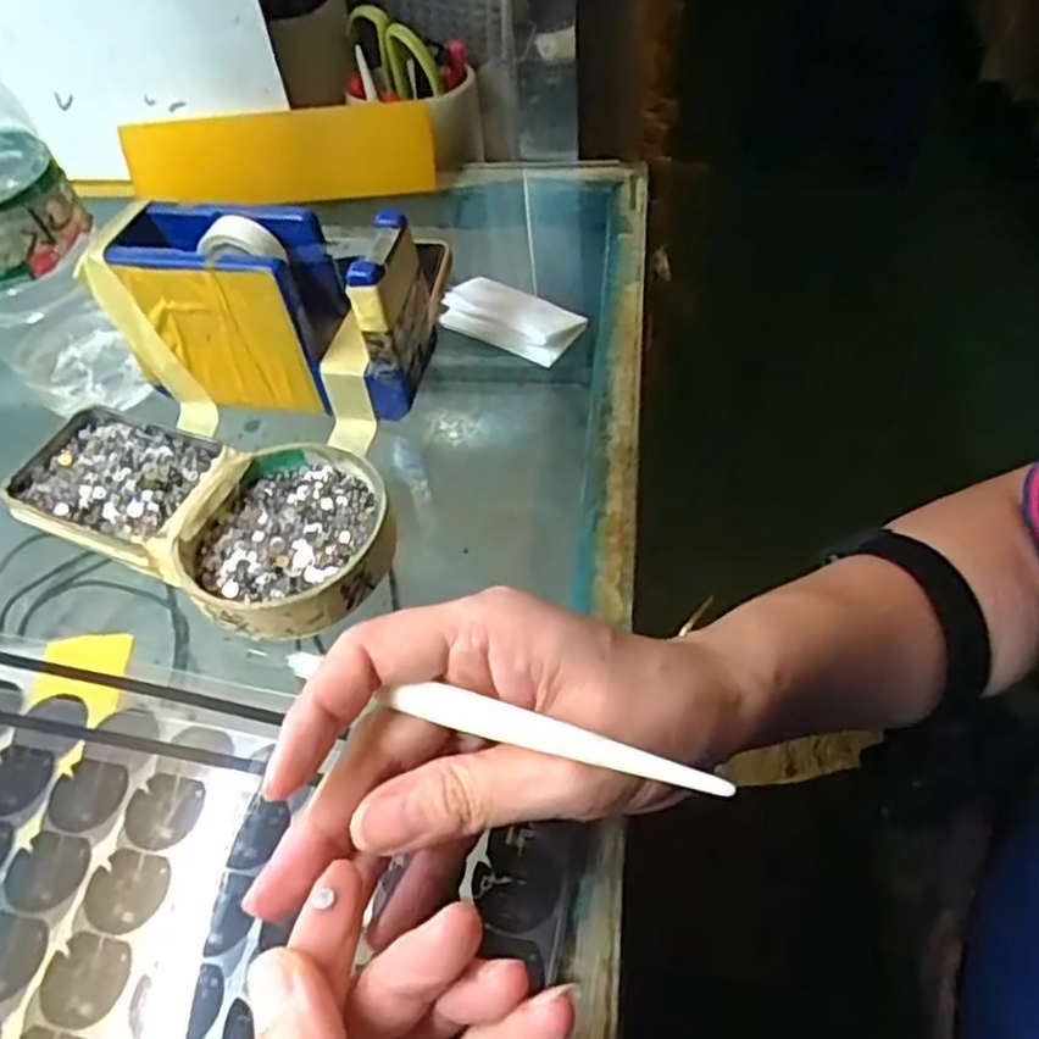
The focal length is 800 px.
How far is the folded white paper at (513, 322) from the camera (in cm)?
39.4
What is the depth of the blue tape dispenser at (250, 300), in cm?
35.7
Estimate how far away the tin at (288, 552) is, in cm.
31.5
